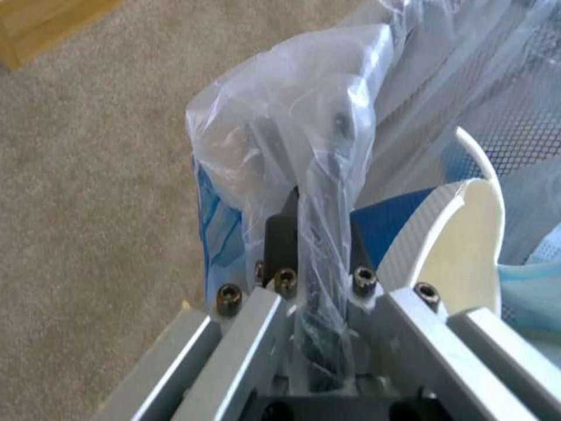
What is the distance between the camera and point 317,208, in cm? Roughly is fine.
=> 10 cm
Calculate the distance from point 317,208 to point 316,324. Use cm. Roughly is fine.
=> 3 cm
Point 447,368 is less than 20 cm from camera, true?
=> yep
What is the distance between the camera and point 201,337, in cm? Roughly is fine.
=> 8 cm
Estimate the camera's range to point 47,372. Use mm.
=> 358 mm
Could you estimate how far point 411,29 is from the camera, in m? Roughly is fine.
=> 0.16 m
